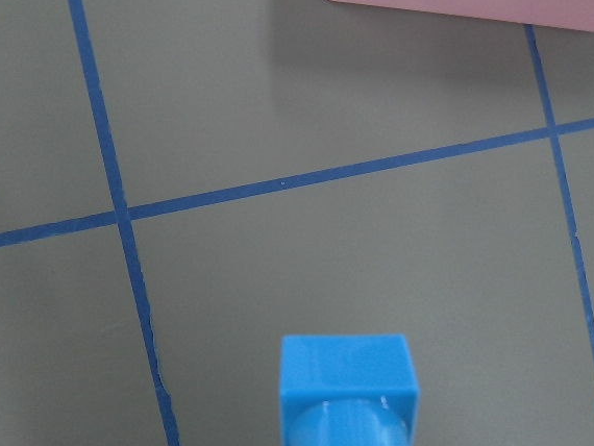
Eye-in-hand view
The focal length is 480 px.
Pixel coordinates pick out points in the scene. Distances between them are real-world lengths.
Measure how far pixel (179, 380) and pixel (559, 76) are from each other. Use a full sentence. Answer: In the real scene, pixel (179, 380) and pixel (559, 76) are separated by 44.6 cm, point to point.
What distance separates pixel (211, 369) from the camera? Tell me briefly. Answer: In camera coordinates, pixel (211, 369) has a depth of 38.3 cm.
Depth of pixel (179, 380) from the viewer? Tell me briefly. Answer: The camera depth at pixel (179, 380) is 37.8 cm.
